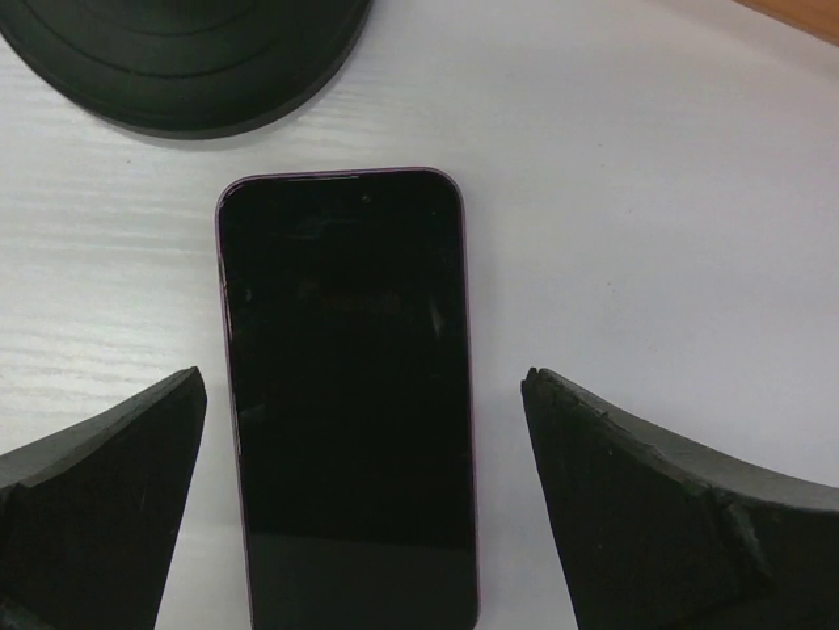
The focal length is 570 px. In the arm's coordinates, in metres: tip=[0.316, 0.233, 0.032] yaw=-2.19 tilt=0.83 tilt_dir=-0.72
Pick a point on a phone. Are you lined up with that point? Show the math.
Phone: at (338, 242)
Where the gripper would land, going straight down: (357, 369)
Gap right in the image ≈ -0.004 m
Gap up in the image ≈ 0.037 m
Image right, in the arm's axes = (cos(yaw), sin(yaw)) = (cos(-2.19), sin(-2.19)) = (-0.580, -0.814)
Image up, in the arm's axes = (-sin(yaw), cos(yaw)) = (0.814, -0.580)
Move = gap right × image right + gap up × image up = -0.004 × (-0.580, -0.814) + 0.037 × (0.814, -0.580) = (0.032, -0.018) m
New position = tip + move = (0.316, 0.233) + (0.032, -0.018) = (0.348, 0.215) m
Length of the move = √(0.032² + (-0.018)²) = 0.037 m
Lined up (within 0.02 m)? 0.037 ≥ 0.02, so no
